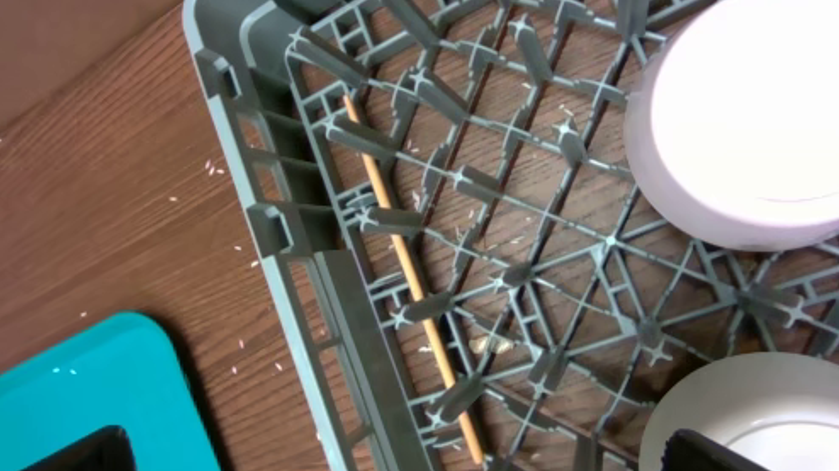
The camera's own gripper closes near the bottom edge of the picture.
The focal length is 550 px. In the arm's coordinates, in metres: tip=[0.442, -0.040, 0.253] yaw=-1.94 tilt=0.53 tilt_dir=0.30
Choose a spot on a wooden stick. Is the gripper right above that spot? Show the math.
Wooden stick: pixel (428, 325)
Spot straight below the gripper: (541, 309)
Gap right in the picture ≈ -0.064 m
Gap up in the picture ≈ -0.011 m
Picture right, in the arm's axes = (cos(yaw), sin(yaw)) = (cos(-1.94), sin(-1.94)) = (-0.361, -0.933)
Picture up, in the arm's axes = (-sin(yaw), cos(yaw)) = (0.933, -0.361)
Move = gap right * picture right + gap up * picture up = -0.064 * (-0.361, -0.933) + (-0.011) * (0.933, -0.361) = (0.013, 0.064) m
Target = tip + move = (0.442, -0.040) + (0.013, 0.064) = (0.455, 0.024) m
Distance to move = sqrt(0.013^2 + 0.064^2) = 0.065 m
Lined up (within 0.02 m)? 0.065 >= 0.02, so no
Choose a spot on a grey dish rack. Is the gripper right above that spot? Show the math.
Grey dish rack: pixel (320, 12)
Spot straight below the gripper: (541, 309)
Gap right in the picture ≈ -0.144 m
Gap up in the picture ≈ 0.191 m
Picture right, in the arm's axes = (cos(yaw), sin(yaw)) = (cos(-1.94), sin(-1.94)) = (-0.361, -0.933)
Picture up, in the arm's axes = (-sin(yaw), cos(yaw)) = (0.933, -0.361)
Move = gap right * picture right + gap up * picture up = -0.144 * (-0.361, -0.933) + 0.191 * (0.933, -0.361) = (0.230, 0.065) m
Target = tip + move = (0.442, -0.040) + (0.230, 0.065) = (0.672, 0.025) m
Distance to move = sqrt(0.230^2 + 0.065^2) = 0.239 m
Lined up (within 0.02 m)? 0.239 >= 0.02, so no
